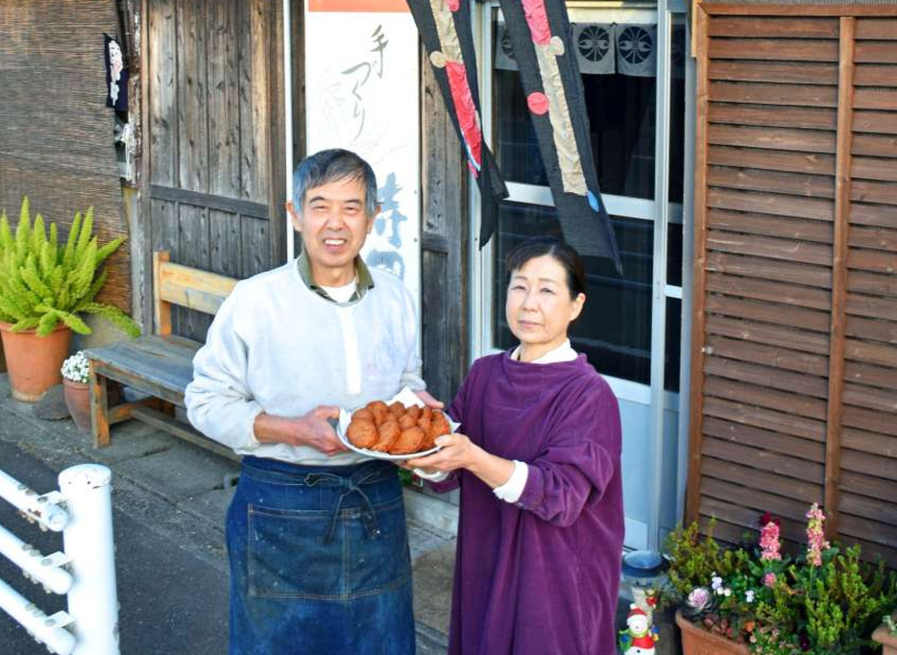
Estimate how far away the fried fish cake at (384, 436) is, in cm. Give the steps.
Edges: (392, 420), (382, 452)
Actual size ≈ 8.9 cm
Size in the image = √((392 − 382)² + (452 − 420)²) = 34 px
Focal length ≈ 1350 px
Distance from the camera = focal length × actual size / size in the image = 1350 × 8.9 / 34 = 353.4 cm
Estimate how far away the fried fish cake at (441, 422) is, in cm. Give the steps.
Edges: (436, 409), (436, 439)
Actual size ≈ 8.0 cm
Size in the image = 439 − 409 = 30 px
Distance from the camera = focal length × actual size / size in the image = 1350 × 8.0 / 30 = 360.0 cm
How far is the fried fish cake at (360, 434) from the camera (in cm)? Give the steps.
Edges: (345, 434), (378, 434)
Actual size ≈ 8.5 cm
Size in the image = 378 − 345 = 33 px
Distance from the camera = focal length × actual size / size in the image = 1350 × 8.5 / 33 = 347.7 cm
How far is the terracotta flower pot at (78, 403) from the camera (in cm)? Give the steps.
Edges: (76, 381), (79, 430)
Actual size ≈ 30.8 cm
Size in the image = √((79 − 76)² + (430 − 381)²) = 49 px
Distance from the camera = focal length × actual size / size in the image = 1350 × 30.8 / 49 = 848.6 cm
